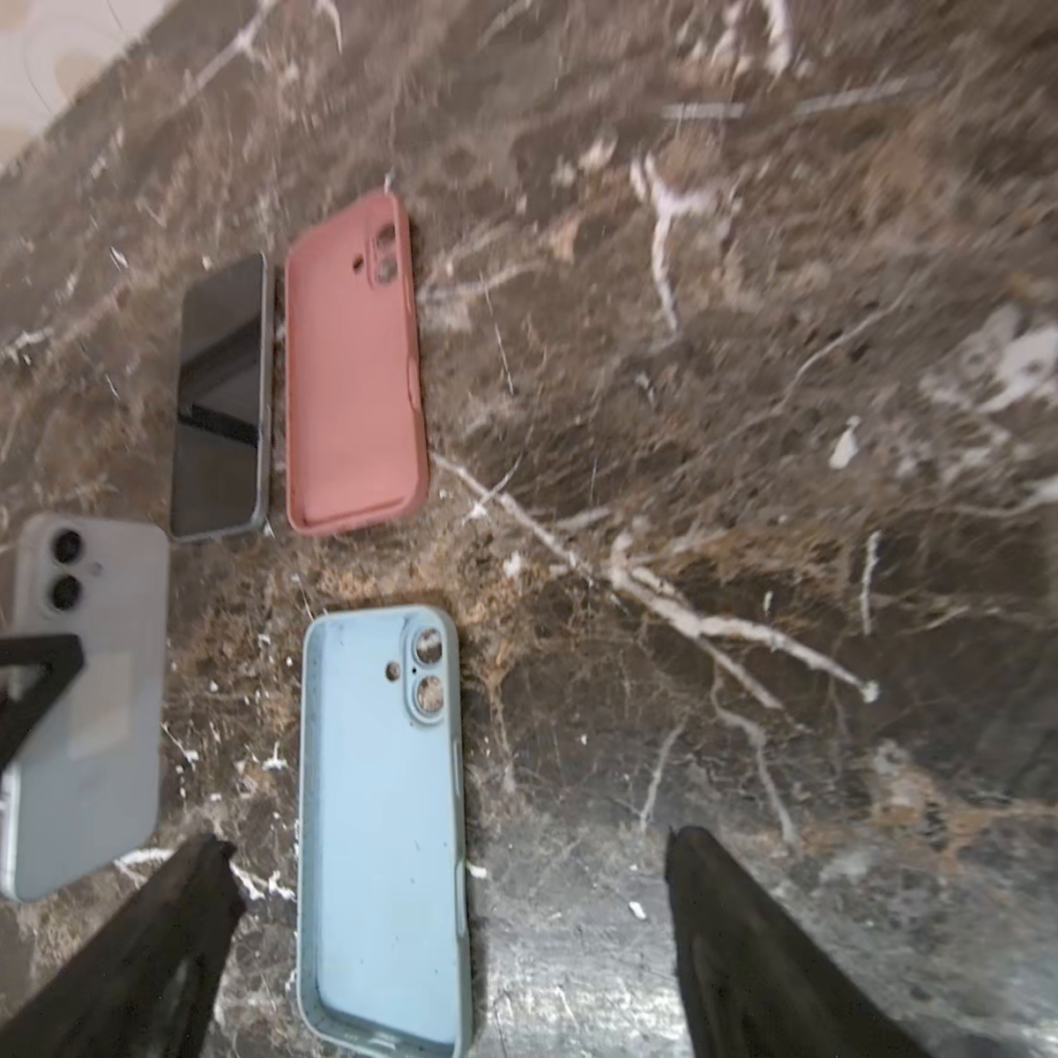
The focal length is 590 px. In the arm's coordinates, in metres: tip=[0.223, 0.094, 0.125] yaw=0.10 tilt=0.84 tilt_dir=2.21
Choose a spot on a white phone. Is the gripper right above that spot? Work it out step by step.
White phone: at (81, 780)
Spot straight below the gripper: (630, 768)
Gap right in the picture ≈ -0.222 m
Gap up in the picture ≈ -0.015 m
Picture right, in the arm's axes = (cos(yaw), sin(yaw)) = (cos(0.10), sin(0.10)) = (0.995, 0.100)
Picture up, in the arm's axes = (-sin(yaw), cos(yaw)) = (-0.100, 0.995)
Move = gap right * picture right + gap up * picture up = -0.222 * (0.995, 0.100) + (-0.015) * (-0.100, 0.995) = (-0.219, -0.037) m
New position = tip + move = (0.223, 0.094) + (-0.219, -0.037) = (0.004, 0.057) m
Distance to move = sqrt((-0.219)^2 + (-0.037)^2) = 0.222 m
Lined up (within 0.02 m)? 0.222 >= 0.02, so no
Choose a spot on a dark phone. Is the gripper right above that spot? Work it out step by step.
Dark phone: at (222, 457)
Spot straight below the gripper: (630, 768)
Gap right in the picture ≈ -0.202 m
Gap up in the picture ≈ 0.132 m
Picture right, in the arm's axes = (cos(yaw), sin(yaw)) = (cos(0.10), sin(0.10)) = (0.995, 0.100)
Picture up, in the arm's axes = (-sin(yaw), cos(yaw)) = (-0.100, 0.995)
Move = gap right * picture right + gap up * picture up = -0.202 * (0.995, 0.100) + 0.132 * (-0.100, 0.995) = (-0.214, 0.111) m
New position = tip + move = (0.223, 0.094) + (-0.214, 0.111) = (0.009, 0.205) m
Distance to move = sqrt((-0.214)^2 + 0.111^2) = 0.241 m
Lined up (within 0.02 m)? 0.241 >= 0.02, so no
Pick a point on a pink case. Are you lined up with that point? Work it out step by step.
Pink case: at (357, 472)
Spot straight below the gripper: (630, 768)
Gap right in the picture ≈ -0.115 m
Gap up in the picture ≈ 0.113 m
Picture right, in the arm's axes = (cos(yaw), sin(yaw)) = (cos(0.10), sin(0.10)) = (0.995, 0.100)
Picture up, in the arm's axes = (-sin(yaw), cos(yaw)) = (-0.100, 0.995)
Move = gap right * picture right + gap up * picture up = -0.115 * (0.995, 0.100) + 0.113 * (-0.100, 0.995) = (-0.126, 0.101) m
New position = tip + move = (0.223, 0.094) + (-0.126, 0.101) = (0.097, 0.195) m
Distance to move = sqrt((-0.126)^2 + 0.101^2) = 0.161 m
Lined up (within 0.02 m)? 0.161 >= 0.02, so no
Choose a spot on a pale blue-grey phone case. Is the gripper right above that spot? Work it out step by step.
Pale blue-grey phone case: at (381, 916)
Spot straight below the gripper: (630, 768)
Gap right in the picture ≈ -0.097 m
Gap up in the picture ≈ -0.058 m
Picture right, in the arm's axes = (cos(yaw), sin(yaw)) = (cos(0.10), sin(0.10)) = (0.995, 0.100)
Picture up, in the arm's axes = (-sin(yaw), cos(yaw)) = (-0.100, 0.995)
Move = gap right * picture right + gap up * picture up = -0.097 * (0.995, 0.100) + (-0.058) * (-0.100, 0.995) = (-0.091, -0.067) m
New position = tip + move = (0.223, 0.094) + (-0.091, -0.067) = (0.132, 0.027) m
Distance to move = sqrt((-0.091)^2 + (-0.067)^2) = 0.113 m
Lined up (within 0.02 m)? 0.113 >= 0.02, so no
